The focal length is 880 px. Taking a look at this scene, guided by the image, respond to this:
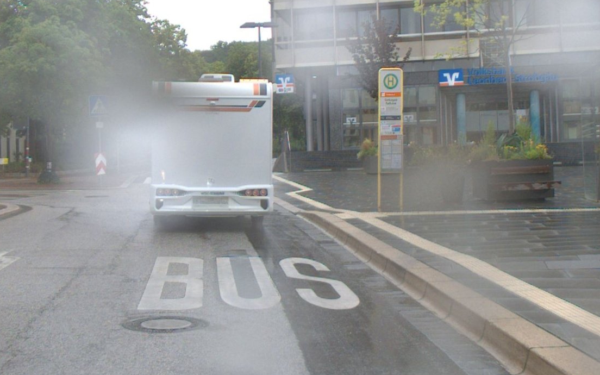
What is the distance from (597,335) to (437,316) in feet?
6.55

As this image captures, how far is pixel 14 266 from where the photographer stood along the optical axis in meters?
11.3

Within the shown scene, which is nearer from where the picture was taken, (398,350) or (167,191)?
(167,191)

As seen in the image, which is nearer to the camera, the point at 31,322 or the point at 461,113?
the point at 31,322

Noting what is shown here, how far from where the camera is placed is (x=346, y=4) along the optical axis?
51.1 m

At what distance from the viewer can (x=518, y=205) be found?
19826 millimetres

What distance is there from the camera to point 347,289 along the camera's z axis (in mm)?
9822

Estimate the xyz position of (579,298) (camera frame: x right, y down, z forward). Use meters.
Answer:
(2.49, 0.94, 8.06)

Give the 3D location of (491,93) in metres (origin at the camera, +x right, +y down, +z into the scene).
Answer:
(10.05, -4.75, 46.79)

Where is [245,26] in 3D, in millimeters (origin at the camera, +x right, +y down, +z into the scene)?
(-2101, -5981, 33956)

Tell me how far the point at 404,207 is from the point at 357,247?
6.97 m

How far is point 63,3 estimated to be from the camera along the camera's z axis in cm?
4727

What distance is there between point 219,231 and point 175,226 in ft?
2.90

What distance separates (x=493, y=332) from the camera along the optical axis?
7.32m

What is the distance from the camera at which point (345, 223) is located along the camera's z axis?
52.2 feet

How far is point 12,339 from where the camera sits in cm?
705

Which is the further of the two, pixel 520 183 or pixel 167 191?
pixel 520 183

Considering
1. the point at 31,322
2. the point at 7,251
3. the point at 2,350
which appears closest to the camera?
the point at 2,350

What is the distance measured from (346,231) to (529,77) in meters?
33.3

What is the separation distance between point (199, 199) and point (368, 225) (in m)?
2.99

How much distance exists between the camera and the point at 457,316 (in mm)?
8124

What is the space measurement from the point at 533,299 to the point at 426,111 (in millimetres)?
39214

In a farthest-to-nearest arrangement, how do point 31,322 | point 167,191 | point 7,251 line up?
point 167,191, point 7,251, point 31,322
